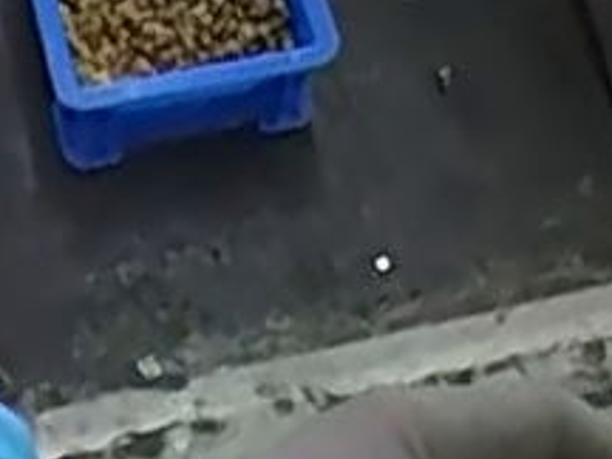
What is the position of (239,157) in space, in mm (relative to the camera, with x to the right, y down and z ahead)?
(-24, -26, 580)

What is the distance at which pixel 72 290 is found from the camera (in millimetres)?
546

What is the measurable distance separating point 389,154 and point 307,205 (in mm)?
38

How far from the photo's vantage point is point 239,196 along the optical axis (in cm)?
57.0

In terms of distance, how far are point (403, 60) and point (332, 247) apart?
0.083 m

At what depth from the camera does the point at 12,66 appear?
57.9 cm

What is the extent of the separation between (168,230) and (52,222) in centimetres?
4.1

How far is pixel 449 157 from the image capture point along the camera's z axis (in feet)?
1.928

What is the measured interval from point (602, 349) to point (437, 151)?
0.091 metres

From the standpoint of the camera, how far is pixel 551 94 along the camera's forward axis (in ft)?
1.964

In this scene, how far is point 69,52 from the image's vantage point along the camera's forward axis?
0.532m

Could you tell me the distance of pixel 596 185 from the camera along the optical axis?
587mm

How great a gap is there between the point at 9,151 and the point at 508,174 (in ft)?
0.594

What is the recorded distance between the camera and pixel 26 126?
0.567 meters

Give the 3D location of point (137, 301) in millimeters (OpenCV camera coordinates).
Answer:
(-58, 25, 548)

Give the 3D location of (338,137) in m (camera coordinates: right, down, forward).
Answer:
(0.012, -0.034, 0.584)

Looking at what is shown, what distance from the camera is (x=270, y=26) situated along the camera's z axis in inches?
22.06
